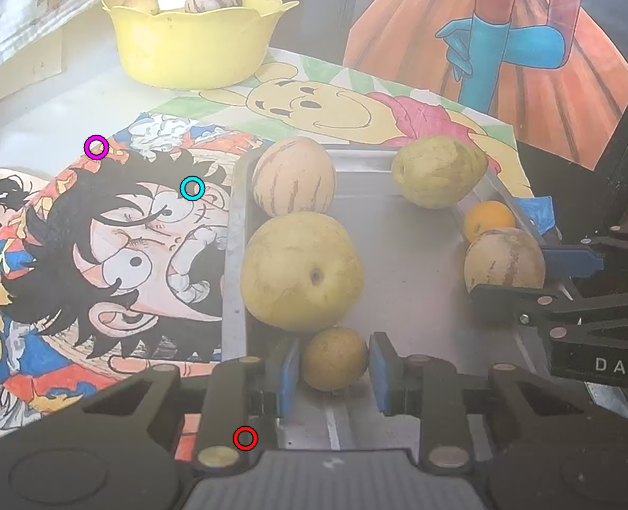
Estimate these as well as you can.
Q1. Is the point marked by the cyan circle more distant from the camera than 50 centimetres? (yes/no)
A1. no

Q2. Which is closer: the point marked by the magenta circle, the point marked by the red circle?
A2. the point marked by the red circle

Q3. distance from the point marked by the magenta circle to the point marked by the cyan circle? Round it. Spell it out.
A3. ten centimetres

